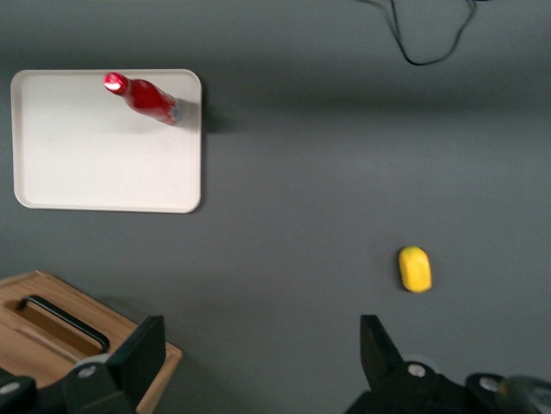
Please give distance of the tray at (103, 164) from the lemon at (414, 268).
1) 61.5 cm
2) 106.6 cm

1

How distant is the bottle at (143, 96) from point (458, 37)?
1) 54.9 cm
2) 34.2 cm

1

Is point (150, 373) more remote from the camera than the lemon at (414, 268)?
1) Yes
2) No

2

